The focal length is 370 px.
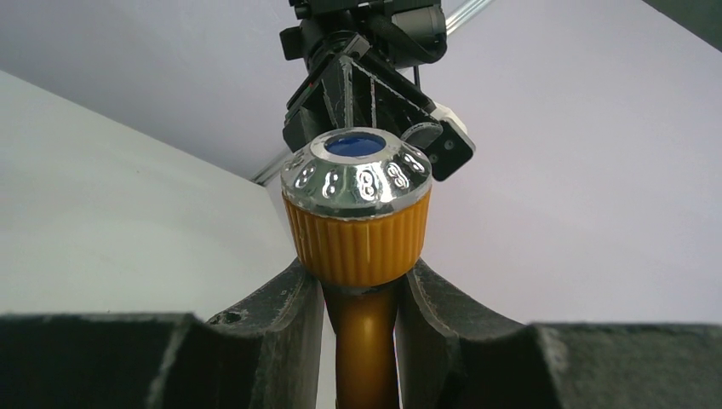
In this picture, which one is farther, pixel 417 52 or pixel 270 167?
pixel 270 167

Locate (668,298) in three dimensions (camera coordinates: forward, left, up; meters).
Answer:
(0.609, -0.511, -0.157)

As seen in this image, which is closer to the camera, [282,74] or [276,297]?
[276,297]

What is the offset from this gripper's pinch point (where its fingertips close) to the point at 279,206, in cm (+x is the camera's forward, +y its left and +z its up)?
(83.7, 22.5, 1.2)

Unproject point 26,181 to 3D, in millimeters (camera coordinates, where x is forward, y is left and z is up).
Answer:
(437, 405, 27)

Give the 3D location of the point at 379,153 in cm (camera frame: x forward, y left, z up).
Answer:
(9.5, -0.4, 1.3)

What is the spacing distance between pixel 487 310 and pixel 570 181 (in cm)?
74.2

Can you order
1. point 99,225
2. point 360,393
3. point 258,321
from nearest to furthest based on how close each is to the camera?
point 258,321 < point 360,393 < point 99,225

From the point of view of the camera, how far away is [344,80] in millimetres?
209

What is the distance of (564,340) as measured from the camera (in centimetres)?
3.3

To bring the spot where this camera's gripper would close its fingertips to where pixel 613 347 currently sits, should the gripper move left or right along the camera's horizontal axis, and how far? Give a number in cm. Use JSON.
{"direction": "right", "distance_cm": 2.4}

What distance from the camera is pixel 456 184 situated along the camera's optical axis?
0.811 meters

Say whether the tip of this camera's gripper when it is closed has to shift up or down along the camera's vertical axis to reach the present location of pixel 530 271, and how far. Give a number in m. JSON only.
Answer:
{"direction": "down", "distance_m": 0.112}

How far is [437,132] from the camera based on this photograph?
0.278m

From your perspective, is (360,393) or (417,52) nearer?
(360,393)

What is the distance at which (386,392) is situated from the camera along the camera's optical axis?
107mm

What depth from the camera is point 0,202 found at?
397 millimetres

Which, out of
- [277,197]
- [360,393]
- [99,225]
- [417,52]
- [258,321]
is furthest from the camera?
[277,197]

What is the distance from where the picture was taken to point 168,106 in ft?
2.427

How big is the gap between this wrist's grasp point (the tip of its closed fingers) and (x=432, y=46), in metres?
0.232

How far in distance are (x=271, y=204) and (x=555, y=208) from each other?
2.199 feet

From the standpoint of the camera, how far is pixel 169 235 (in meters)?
0.582

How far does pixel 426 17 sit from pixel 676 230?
618 millimetres

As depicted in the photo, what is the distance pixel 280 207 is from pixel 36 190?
57.4 cm

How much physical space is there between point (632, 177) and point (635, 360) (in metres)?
0.798

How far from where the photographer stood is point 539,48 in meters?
0.802

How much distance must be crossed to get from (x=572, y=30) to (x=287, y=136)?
0.802m
